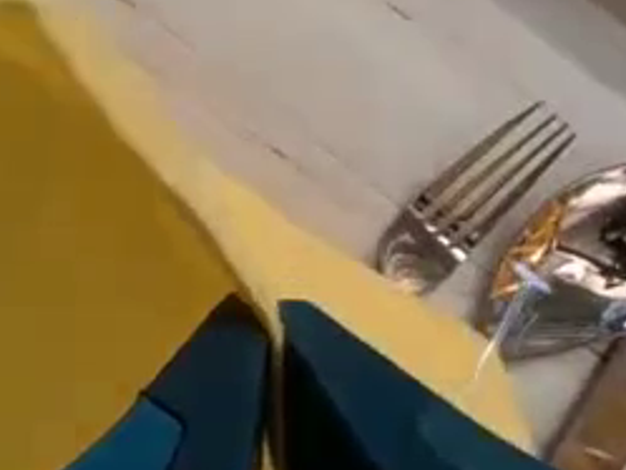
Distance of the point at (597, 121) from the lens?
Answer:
about 0.245 m
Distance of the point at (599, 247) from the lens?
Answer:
about 0.238 m
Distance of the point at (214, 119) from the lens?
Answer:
about 0.219 m
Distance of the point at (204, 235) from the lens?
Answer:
about 0.213 m
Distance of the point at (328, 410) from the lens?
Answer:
about 0.080 m
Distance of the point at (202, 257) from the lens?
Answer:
about 0.215 m
